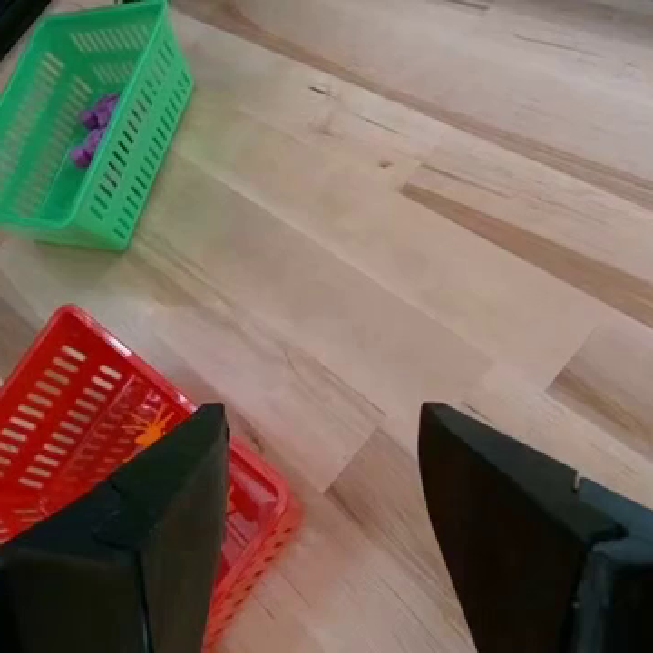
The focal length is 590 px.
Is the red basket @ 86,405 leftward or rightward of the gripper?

left

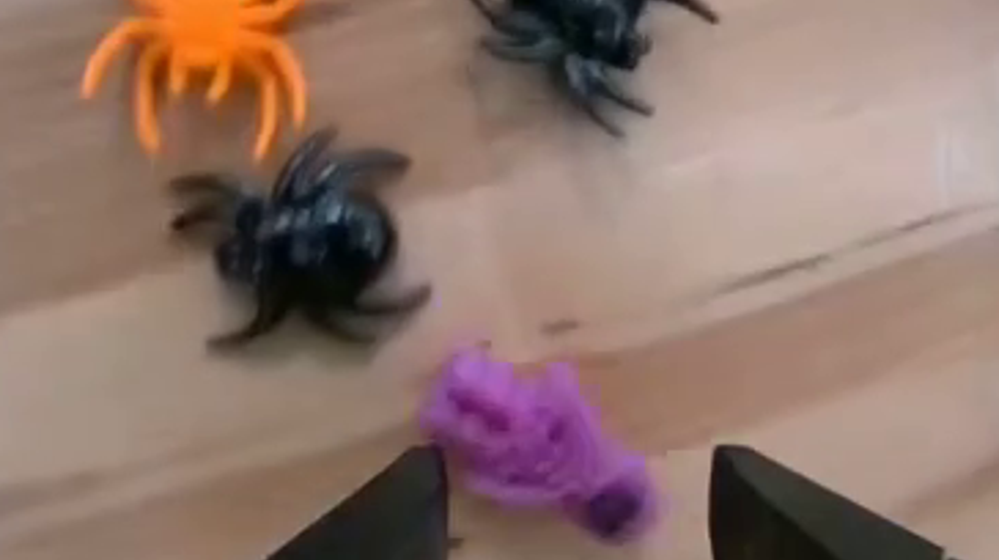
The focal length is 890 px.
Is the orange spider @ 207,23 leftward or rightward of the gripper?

left

